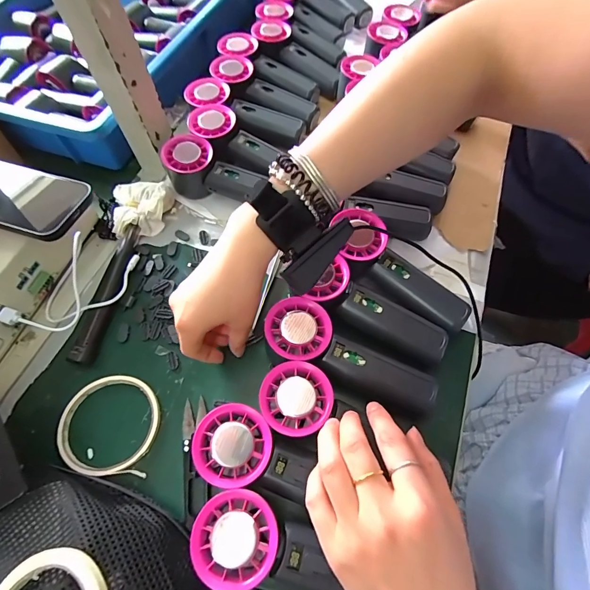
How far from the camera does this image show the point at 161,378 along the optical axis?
0.34 metres

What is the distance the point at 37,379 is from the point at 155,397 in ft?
0.39

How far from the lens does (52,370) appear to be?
1.142ft

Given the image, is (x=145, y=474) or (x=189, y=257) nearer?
(x=145, y=474)

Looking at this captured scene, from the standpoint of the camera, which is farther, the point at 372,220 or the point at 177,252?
the point at 177,252

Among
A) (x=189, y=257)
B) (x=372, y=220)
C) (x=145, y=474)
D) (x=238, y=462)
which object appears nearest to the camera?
(x=238, y=462)

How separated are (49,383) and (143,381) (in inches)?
3.59

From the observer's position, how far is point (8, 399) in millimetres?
337

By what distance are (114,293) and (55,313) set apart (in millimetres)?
75

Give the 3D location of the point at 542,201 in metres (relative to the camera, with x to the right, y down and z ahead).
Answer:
(0.376, -0.142, 0.543)

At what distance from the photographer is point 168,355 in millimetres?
353

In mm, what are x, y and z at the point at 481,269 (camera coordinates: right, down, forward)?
(203, -28, 389)

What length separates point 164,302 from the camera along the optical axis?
0.38 metres

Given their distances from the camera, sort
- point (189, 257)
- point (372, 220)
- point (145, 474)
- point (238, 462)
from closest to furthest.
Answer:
point (238, 462)
point (145, 474)
point (372, 220)
point (189, 257)

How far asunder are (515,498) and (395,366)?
153 mm

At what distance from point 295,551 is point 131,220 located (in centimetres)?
35.5

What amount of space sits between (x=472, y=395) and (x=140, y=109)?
1.664 feet

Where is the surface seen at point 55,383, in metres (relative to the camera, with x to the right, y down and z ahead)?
(-0.228, 0.085, 0.341)

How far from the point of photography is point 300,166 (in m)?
0.25

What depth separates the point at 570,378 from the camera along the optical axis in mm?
379

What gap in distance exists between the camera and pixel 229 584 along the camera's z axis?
8.99 inches

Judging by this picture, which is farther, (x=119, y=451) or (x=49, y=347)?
(x=49, y=347)

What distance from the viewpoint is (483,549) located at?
12.34 inches
